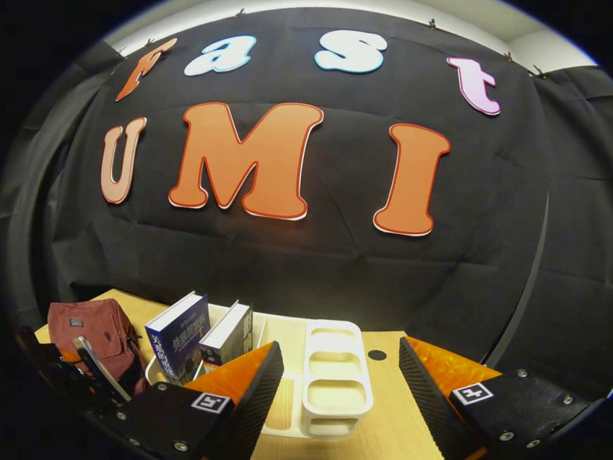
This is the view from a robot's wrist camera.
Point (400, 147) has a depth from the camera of 497 millimetres.
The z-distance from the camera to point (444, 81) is 466 millimetres.
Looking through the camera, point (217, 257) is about 583 millimetres away.
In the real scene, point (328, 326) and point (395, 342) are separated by 351 millimetres, point to point.
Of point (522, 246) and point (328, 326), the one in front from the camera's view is point (328, 326).
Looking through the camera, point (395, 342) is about 597 millimetres away.
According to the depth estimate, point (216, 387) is 81 millimetres from the camera.
